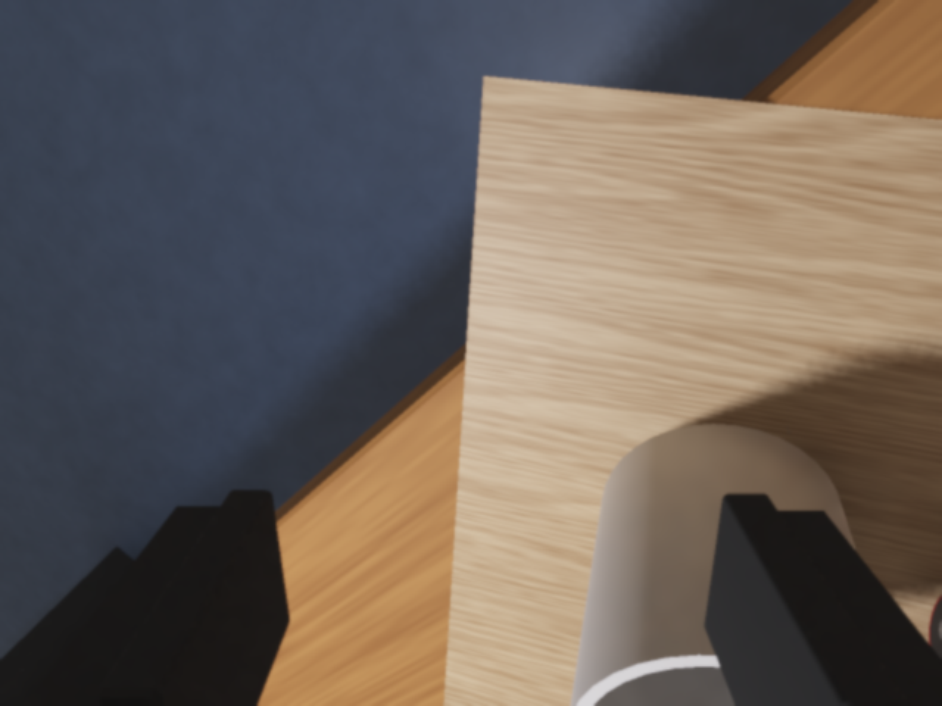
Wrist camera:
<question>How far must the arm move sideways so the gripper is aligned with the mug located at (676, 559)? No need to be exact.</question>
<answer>right 4cm</answer>
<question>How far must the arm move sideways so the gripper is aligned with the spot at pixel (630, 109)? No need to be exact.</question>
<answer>right 3cm</answer>
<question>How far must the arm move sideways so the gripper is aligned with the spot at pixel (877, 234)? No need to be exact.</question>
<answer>right 10cm</answer>
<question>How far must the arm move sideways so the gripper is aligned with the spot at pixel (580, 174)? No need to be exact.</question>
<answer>right 2cm</answer>
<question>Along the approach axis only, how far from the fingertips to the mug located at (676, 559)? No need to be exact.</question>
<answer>~6cm</answer>
